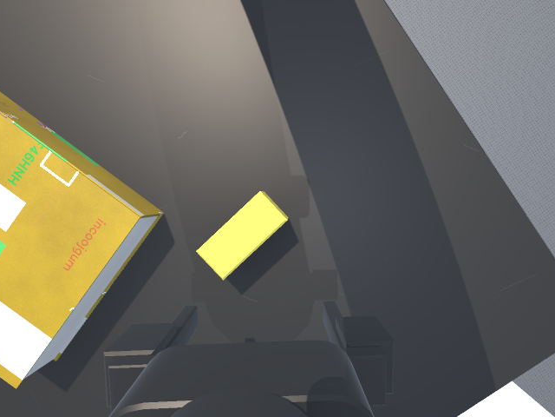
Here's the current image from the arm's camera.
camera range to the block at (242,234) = 7.3 in
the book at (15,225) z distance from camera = 7.4 in
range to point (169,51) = 8.3 in
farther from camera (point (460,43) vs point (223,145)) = Point (460,43)
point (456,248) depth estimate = 8.0 in
